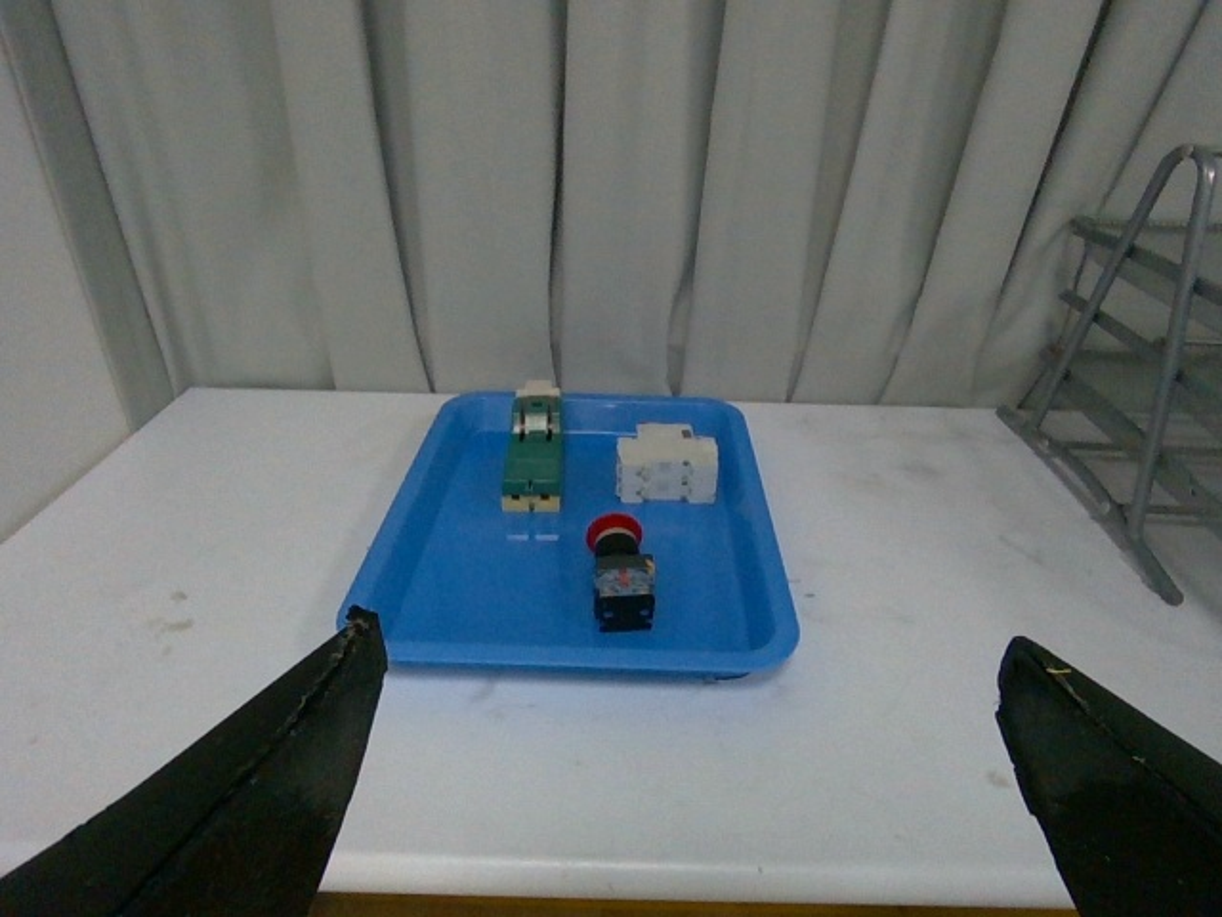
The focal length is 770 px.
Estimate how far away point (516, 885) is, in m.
0.34
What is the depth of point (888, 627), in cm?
47.7
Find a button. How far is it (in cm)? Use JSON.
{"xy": [621, 572], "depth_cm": 46.6}
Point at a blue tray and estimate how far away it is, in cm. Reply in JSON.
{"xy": [459, 610], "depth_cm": 48.3}
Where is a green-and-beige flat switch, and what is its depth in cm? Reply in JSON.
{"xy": [531, 455], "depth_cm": 58.9}
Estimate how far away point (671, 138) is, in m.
0.60
